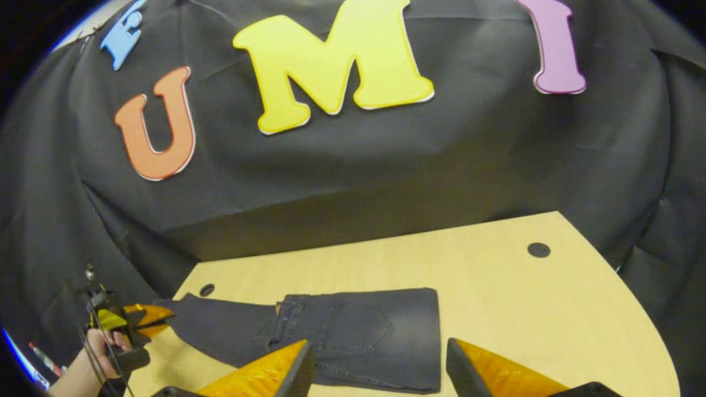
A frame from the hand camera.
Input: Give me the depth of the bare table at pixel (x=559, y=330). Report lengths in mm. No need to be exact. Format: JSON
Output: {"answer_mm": 292}
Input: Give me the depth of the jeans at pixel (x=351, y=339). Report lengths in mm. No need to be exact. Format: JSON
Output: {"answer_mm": 383}
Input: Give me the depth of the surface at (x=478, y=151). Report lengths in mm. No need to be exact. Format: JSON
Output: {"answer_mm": 534}
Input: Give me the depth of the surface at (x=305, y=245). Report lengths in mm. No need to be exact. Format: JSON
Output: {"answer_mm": 716}
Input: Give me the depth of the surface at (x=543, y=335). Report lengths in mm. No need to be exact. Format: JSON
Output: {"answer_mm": 299}
